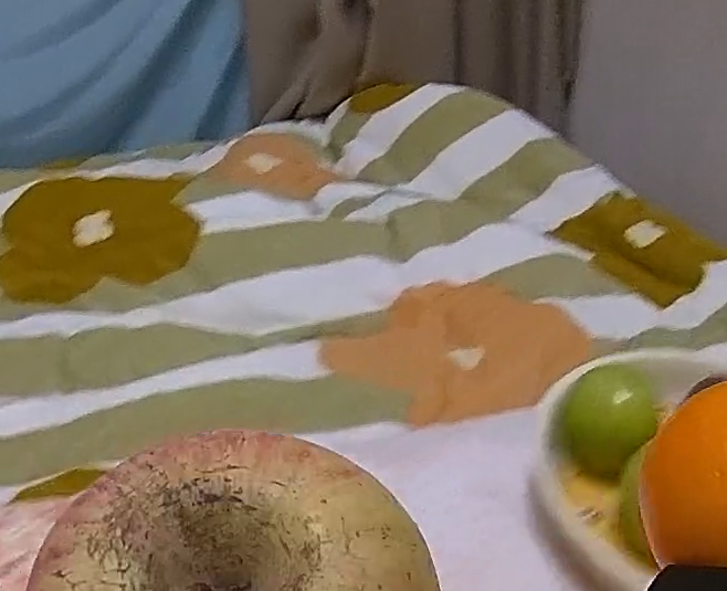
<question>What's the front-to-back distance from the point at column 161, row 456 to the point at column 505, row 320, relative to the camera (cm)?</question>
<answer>73.0 cm</answer>
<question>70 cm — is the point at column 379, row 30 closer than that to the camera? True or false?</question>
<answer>false</answer>
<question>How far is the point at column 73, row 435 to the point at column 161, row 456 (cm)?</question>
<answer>62.0 cm</answer>
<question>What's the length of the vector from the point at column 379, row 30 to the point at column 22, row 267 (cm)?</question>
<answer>68.7 cm</answer>
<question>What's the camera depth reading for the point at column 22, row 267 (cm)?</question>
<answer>92.1 cm</answer>
